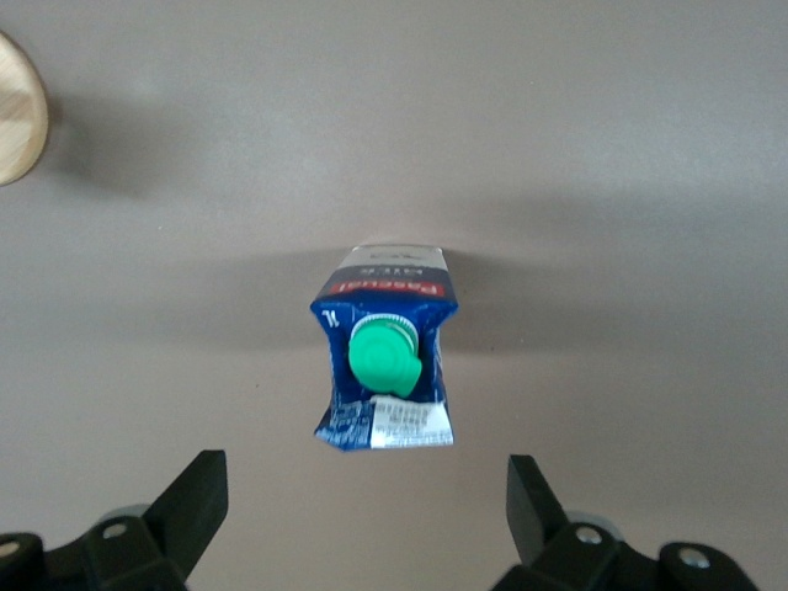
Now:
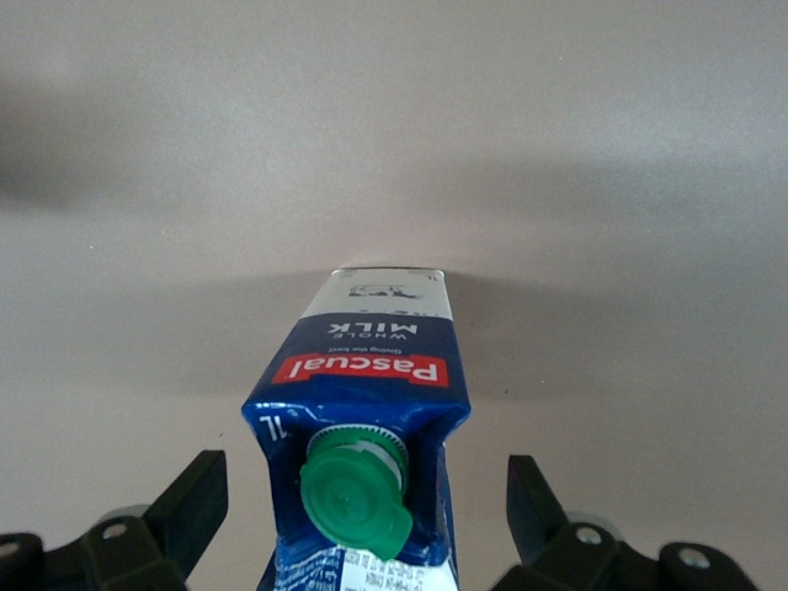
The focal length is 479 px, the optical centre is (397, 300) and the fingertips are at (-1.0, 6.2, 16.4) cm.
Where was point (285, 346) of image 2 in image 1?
[330, 280]
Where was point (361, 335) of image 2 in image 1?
[383, 273]
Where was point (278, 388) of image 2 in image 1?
[332, 296]
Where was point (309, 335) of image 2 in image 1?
[347, 274]
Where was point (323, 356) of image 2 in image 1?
[359, 281]
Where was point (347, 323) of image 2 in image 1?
[373, 268]
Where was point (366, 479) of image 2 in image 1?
[392, 343]
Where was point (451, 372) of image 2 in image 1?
[446, 290]
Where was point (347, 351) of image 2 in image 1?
[376, 279]
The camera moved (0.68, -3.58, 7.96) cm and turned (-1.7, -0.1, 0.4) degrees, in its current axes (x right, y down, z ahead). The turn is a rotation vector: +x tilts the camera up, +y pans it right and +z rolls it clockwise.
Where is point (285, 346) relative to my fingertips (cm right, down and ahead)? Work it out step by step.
Match in image 1: (330, 280)
Lens distortion: small
Without the rotation = (330, 280) rotated by (1.7, 0.1, -0.4) degrees = (331, 266)
Disparity in y = 266 - 346 = -80 px
Pixels from centre = 266 - 300 = -34 px
Depth = (focal length · move down - pixels from centre · move ahead) / disparity = (479 · (-3.58) - (-34) · 7.96) / (-80) = (-1714.82 - (-270.64)) / (-80) = -1444.18 / (-80) = 18.1 cm
Right of the camera = (x - centre x) · depth / focal length = (285 - 397) · 18.1 / 479 = -4.2 cm
Down from the camera = (y - centre y) · depth / focal length = (346 - 300) · 18.1 / 479 = 1.7 cm
From the fingertips = (right, down, depth) - fingertips = (-4.2, 1.7, 18.1) - (-1.0, 6.2, 16.4) = (-3.2, -4.5, 1.7) cm
Would closing now pinch that exact spot? no
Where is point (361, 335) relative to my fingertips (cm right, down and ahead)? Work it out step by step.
Match in image 1: (383, 273)
Lens distortion: small
Without the rotation = (383, 273) rotated by (1.7, 0.1, -0.4) degrees = (384, 259)
Disparity in y = 259 - 335 = -76 px
Pixels from centre = 259 - 300 = -41 px
Depth = (focal length · move down - pixels from centre · move ahead) / disparity = (479 · (-3.58) - (-41) · 7.96) / (-76) = (-1714.82 - (-326.36)) / (-76) = -1388.46 / (-76) = 18.3 cm
Right of the camera = (x - centre x) · depth / focal length = (361 - 397) · 18.3 / 479 = -1.4 cm
Down from the camera = (y - centre y) · depth / focal length = (335 - 300) · 18.3 / 479 = 1.3 cm
From the fingertips = (right, down, depth) - fingertips = (-1.4, 1.3, 18.3) - (-1.0, 6.2, 16.4) = (-0.4, -4.9, 1.9) cm
Would closing now pinch that exact spot? no
